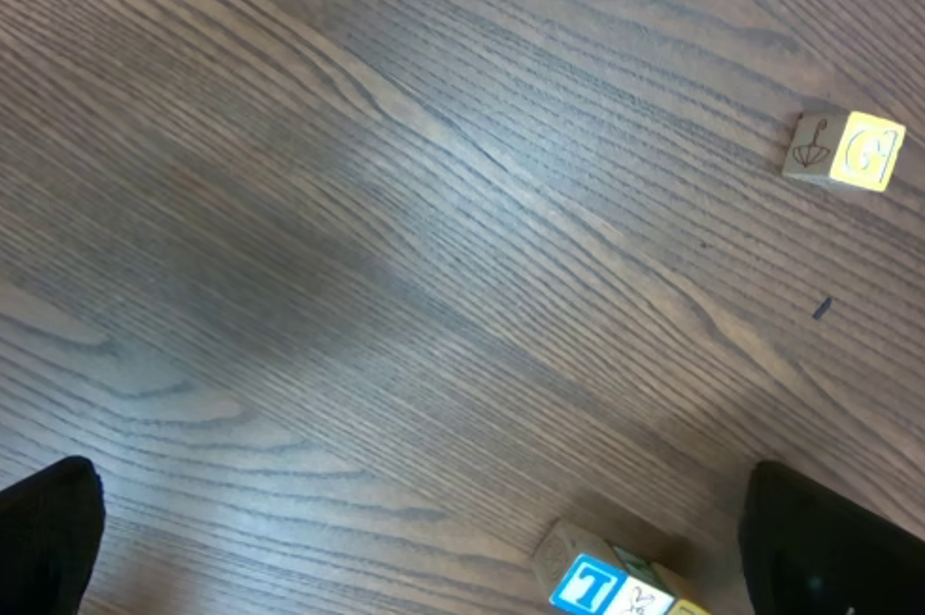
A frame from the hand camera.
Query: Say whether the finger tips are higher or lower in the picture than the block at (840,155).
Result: lower
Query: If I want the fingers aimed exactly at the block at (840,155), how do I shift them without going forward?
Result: right 0.19m, up 0.00m
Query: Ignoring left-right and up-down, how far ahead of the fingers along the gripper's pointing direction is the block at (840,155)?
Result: 0.20m
